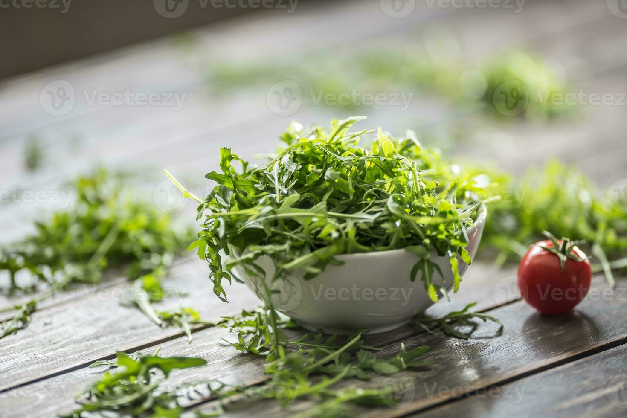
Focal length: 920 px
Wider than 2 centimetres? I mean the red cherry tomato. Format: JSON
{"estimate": true}
